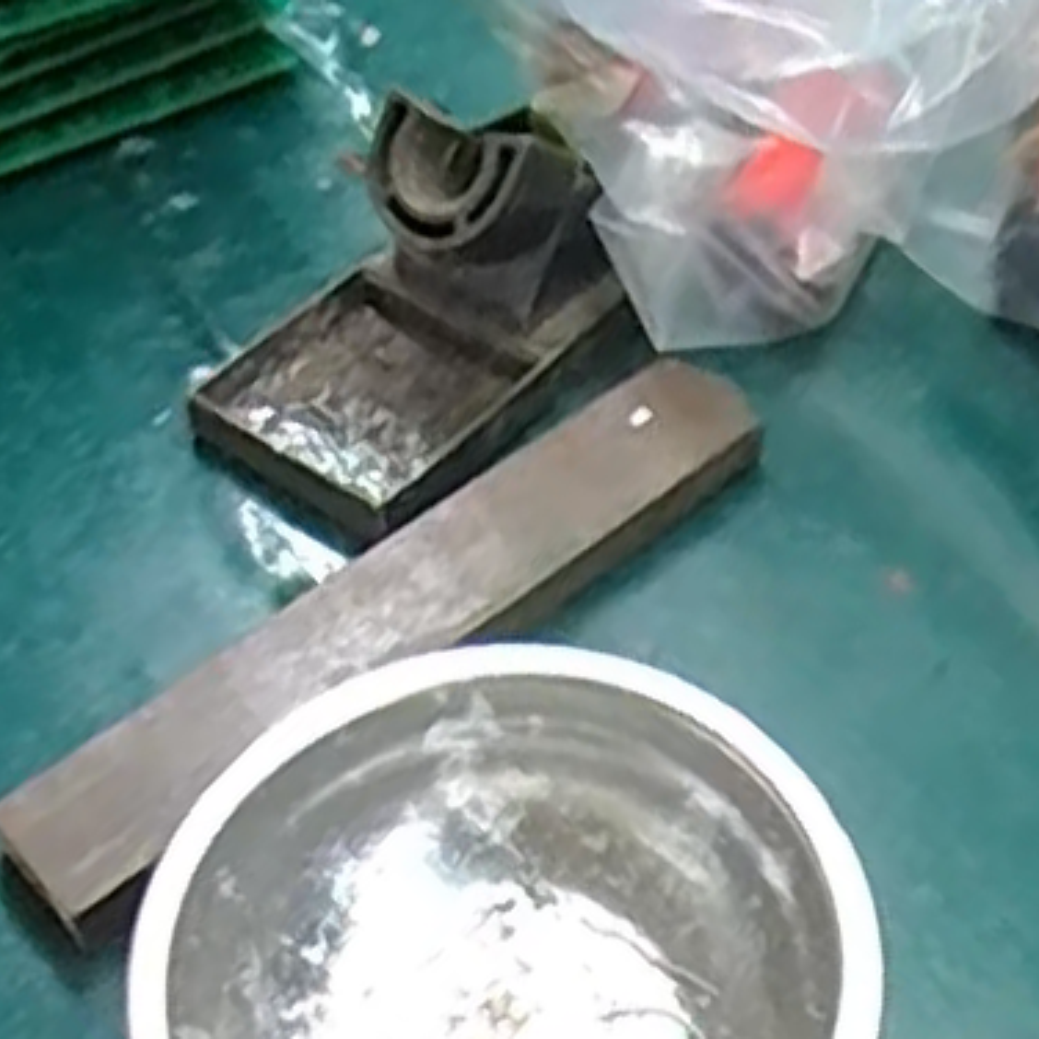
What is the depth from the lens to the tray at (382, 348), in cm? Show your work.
Opposite edges: (554, 130), (301, 512)
Actual span parallel to the image plane ≈ 11.7 cm
Span in the image = √((554 − 301)² + (512 − 130)²) = 458 px
Focal length ≈ 1710 px
Depth = focal length × actual span / span in the image = 1710 × 11.7 / 458 = 43.7 cm
